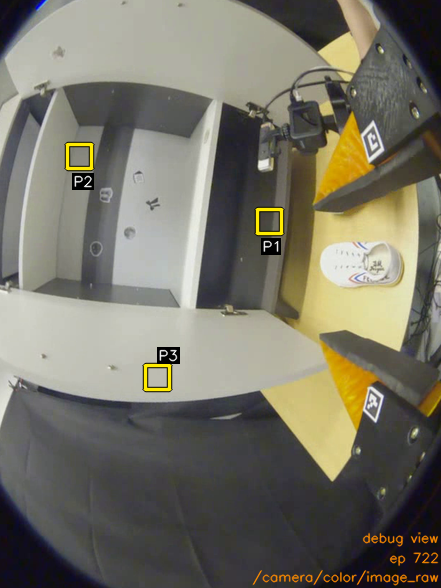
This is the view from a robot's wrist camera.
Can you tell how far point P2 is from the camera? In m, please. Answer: In camera coordinates, point P2 has a depth of 0.465 m.
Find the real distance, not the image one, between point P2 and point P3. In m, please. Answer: The direct distance between point P2 and point P3 works out to 0.675 m.
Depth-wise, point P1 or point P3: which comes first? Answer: Of the two, point P1 and point P3, the one nearest the camera is point P3.
